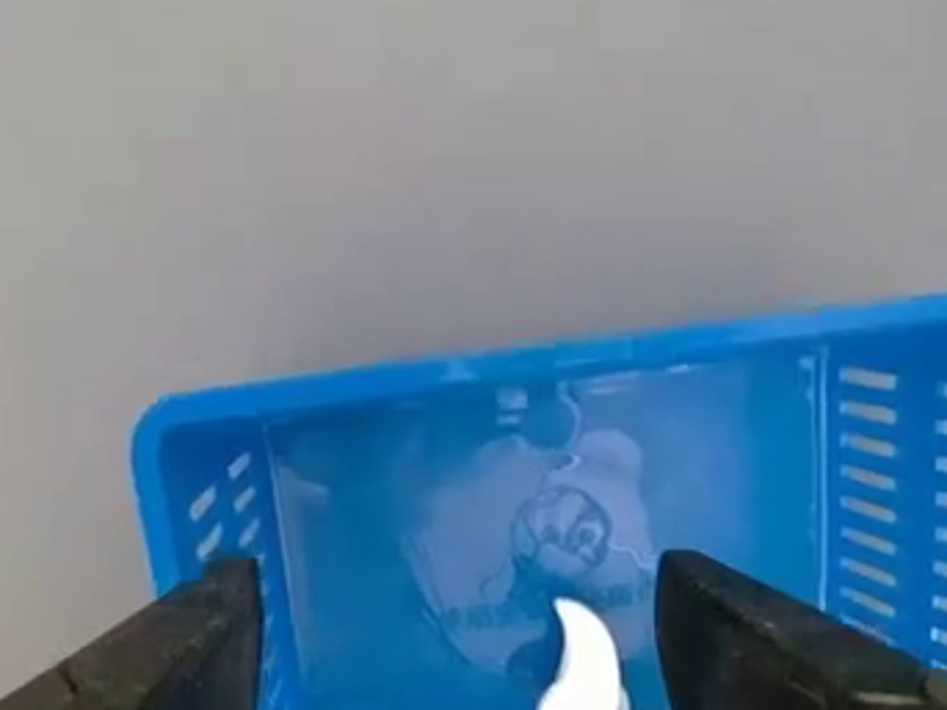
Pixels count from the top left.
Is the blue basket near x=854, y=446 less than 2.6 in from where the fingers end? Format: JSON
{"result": false}
